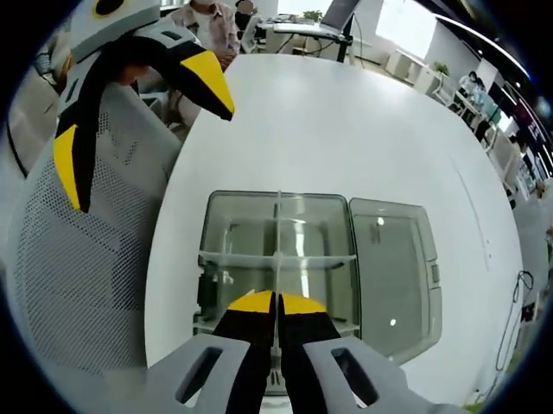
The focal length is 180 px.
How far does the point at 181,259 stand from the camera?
0.528 feet

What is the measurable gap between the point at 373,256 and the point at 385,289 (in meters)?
0.033

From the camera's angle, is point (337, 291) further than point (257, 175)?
No

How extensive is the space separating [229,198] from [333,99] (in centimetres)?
31.4

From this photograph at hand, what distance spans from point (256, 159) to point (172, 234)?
0.134 metres

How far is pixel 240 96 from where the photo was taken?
0.298 meters

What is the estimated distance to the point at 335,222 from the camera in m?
0.164

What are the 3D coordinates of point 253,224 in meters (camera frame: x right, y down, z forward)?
(-0.024, 0.014, 0.181)

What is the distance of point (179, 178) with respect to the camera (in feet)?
0.669

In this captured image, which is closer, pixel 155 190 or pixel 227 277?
pixel 227 277

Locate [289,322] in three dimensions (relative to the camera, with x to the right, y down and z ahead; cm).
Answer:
(0.5, 5.0, 7.1)

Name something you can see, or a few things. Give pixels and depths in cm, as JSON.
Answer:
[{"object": "seated divider", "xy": [320, 259], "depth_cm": 12.1}, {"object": "box", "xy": [207, 259], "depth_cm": 12.4}]

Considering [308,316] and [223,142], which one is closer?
[308,316]

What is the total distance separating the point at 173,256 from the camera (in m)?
0.161

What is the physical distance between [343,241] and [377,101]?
395 mm

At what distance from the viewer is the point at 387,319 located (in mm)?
118

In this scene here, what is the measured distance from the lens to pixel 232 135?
0.241 m

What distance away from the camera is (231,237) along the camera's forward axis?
17.4 cm
